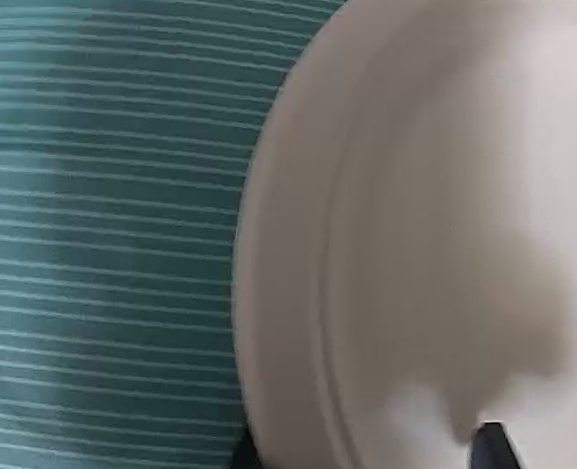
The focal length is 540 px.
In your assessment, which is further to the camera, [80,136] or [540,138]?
[540,138]

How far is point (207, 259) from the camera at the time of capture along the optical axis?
3.81 inches

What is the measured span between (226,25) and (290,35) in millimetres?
13

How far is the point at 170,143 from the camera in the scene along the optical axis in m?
0.096

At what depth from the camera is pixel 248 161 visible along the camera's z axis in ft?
0.329

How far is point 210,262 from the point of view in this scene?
0.319ft

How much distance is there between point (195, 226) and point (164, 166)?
0.012 metres

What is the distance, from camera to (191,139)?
97mm

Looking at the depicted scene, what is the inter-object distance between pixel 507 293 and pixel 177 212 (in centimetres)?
7.1

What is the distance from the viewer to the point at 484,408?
0.105 metres

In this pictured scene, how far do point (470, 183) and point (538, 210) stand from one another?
0.019 meters

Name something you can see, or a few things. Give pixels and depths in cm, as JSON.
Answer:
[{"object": "teal striped mat", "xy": [22, 234], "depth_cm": 9.0}, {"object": "white plate", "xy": [549, 234], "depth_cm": 11.3}]

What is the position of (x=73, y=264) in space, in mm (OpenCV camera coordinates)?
(-38, 4, 91)

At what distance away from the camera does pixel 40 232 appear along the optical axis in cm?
9.0

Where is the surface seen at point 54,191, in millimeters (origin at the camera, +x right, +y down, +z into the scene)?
(-42, -9, 91)

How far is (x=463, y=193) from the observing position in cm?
11.0

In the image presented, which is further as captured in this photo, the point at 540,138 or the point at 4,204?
the point at 540,138
